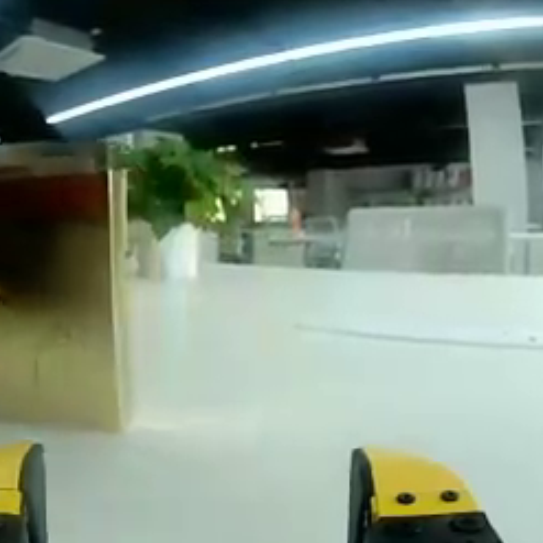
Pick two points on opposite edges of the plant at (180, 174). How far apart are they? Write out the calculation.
True span ≈ 17.9 cm
Opposite edges: (173, 139), (191, 223)
Apparent span = √((191 − 173)² + (223 − 139)²) = 86 px
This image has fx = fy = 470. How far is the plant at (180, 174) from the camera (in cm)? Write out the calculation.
Distance = focal length × true span ÷ apparent span = 470 × 17.9 ÷ 86 = 97.8 cm
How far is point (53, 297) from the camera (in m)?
0.26
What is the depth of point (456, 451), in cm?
20.2
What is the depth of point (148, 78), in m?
4.63
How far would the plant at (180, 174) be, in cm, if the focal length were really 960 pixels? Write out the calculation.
Distance = focal length × true span ÷ apparent span = 960 × 17.9 ÷ 86 = 199.8 cm
